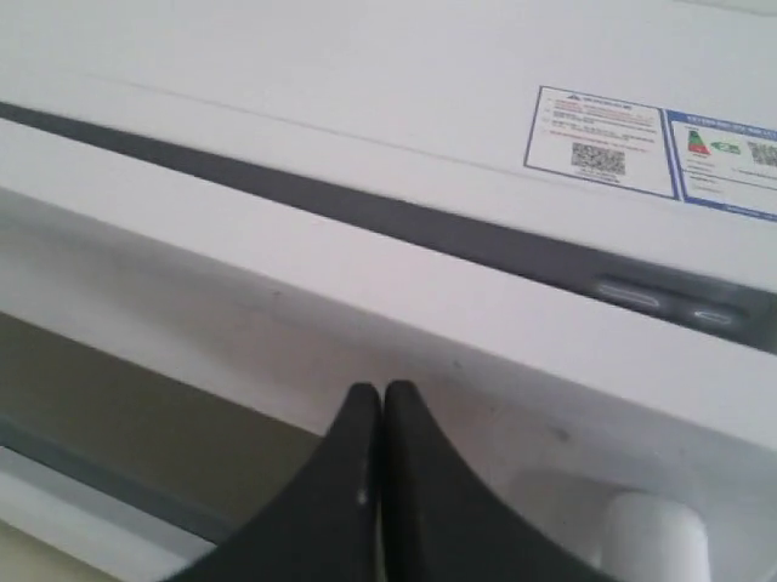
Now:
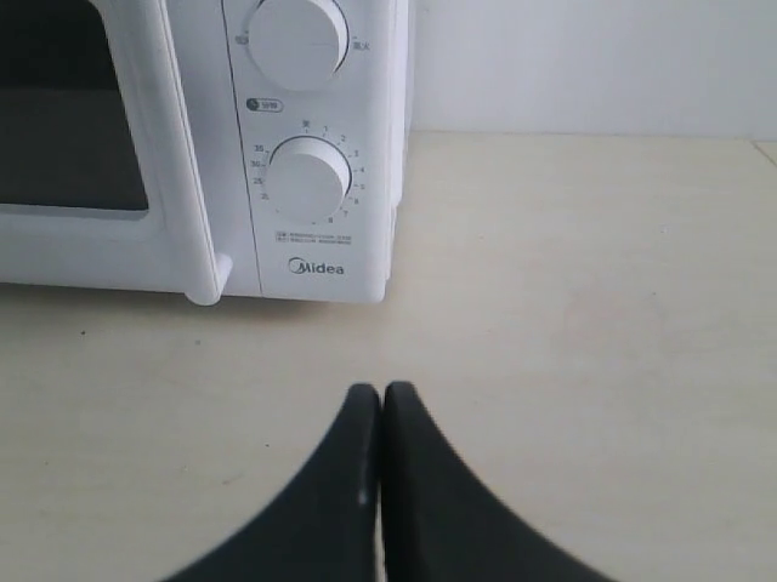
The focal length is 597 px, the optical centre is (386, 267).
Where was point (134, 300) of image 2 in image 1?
out of view
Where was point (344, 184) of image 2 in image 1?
out of view
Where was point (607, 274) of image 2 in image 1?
out of view
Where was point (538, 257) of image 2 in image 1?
out of view
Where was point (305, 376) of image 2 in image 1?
out of view
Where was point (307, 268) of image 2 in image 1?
out of view
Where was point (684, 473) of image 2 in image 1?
out of view
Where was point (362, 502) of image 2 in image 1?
on the gripper
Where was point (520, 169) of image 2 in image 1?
out of view
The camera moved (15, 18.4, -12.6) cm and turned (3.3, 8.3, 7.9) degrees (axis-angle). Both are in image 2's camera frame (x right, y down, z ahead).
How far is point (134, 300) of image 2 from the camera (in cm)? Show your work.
In image 1: out of view, so can't triangulate
Estimated depth ≈ 41.8 cm
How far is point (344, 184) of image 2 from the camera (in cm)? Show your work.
In image 1: out of view, so can't triangulate
Estimated depth ≈ 32.6 cm
